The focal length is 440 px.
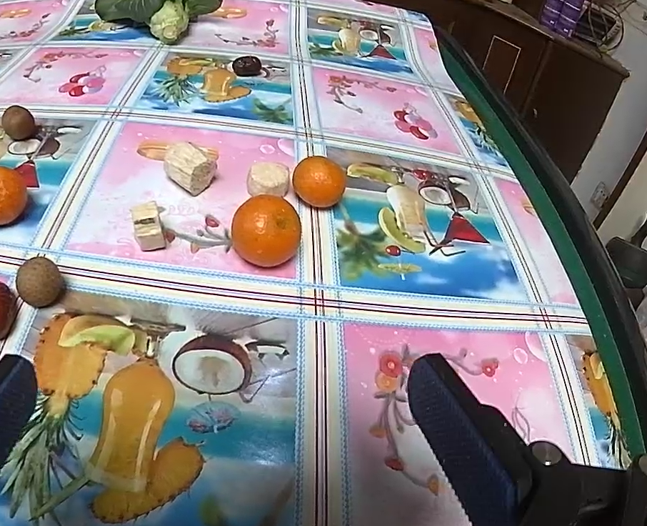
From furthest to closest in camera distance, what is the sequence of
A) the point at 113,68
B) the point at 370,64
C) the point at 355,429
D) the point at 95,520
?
the point at 370,64 → the point at 113,68 → the point at 355,429 → the point at 95,520

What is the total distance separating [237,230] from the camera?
21.0cm

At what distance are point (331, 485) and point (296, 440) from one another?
0.078 ft

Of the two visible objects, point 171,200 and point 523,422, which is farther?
point 171,200

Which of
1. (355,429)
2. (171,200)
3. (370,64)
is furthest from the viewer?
(370,64)

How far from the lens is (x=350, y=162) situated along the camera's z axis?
0.994 ft

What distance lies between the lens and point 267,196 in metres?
0.214

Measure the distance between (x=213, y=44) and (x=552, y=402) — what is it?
16.98 inches

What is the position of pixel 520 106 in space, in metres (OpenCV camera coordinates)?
(0.676, -0.489, 1.289)

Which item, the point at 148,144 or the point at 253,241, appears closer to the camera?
the point at 253,241

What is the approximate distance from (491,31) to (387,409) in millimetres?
1390

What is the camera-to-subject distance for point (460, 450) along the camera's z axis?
8.6cm

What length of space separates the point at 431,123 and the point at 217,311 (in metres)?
0.276

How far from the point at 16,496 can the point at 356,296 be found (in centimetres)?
18.0

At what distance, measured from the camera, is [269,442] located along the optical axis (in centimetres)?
16.3

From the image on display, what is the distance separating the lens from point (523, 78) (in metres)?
1.240

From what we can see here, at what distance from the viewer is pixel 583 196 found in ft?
5.022

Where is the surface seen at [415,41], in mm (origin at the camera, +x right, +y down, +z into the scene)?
(131, -274, 503)

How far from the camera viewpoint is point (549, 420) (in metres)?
0.197

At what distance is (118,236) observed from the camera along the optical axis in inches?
8.37

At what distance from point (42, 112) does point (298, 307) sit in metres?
0.247

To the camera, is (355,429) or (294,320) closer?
(355,429)

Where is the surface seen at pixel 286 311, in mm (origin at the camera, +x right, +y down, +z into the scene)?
(-18, 23, 208)
